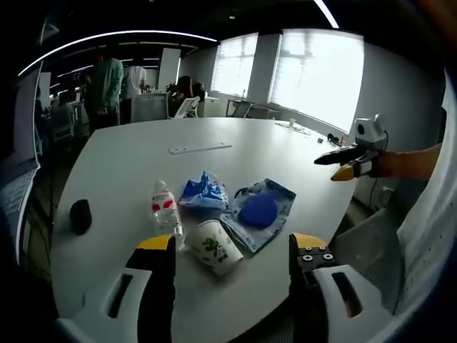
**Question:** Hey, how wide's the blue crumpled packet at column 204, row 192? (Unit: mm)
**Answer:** It's about 107mm across.

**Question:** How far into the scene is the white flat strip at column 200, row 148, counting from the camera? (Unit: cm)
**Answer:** That's 63.9cm.

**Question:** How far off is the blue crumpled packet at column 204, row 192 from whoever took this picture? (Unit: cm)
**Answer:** Somewhere near 30.8cm.

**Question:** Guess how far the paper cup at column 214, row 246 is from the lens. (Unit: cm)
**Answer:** 20.5cm or so.

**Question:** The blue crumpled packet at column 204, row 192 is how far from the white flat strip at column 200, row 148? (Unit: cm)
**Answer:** Best guess: 36.9cm.

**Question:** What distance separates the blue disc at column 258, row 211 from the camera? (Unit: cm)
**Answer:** 33.6cm, roughly.

